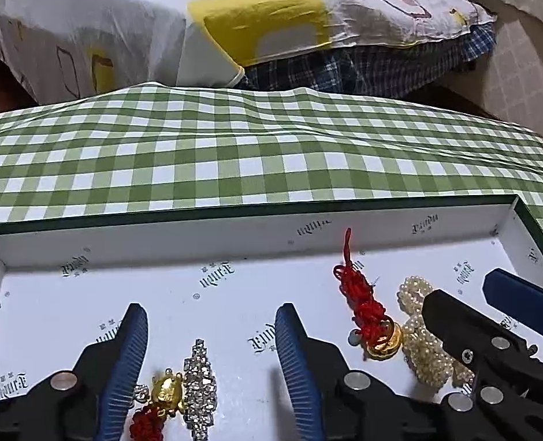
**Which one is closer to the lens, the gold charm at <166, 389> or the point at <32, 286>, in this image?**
gold charm at <166, 389>

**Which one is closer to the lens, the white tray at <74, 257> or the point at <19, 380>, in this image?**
point at <19, 380>

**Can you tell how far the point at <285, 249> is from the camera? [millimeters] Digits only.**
190

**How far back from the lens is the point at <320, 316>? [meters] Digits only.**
0.170

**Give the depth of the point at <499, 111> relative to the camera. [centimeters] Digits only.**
132.9

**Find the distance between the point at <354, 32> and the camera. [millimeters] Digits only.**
509

